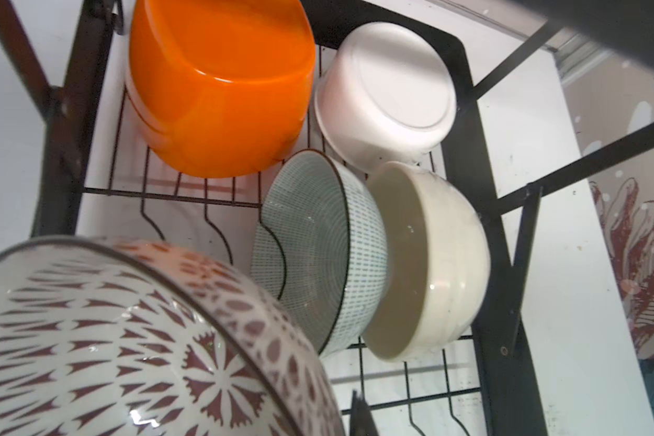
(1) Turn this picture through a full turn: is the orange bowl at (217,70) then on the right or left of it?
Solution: left
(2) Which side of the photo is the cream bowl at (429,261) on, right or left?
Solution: right
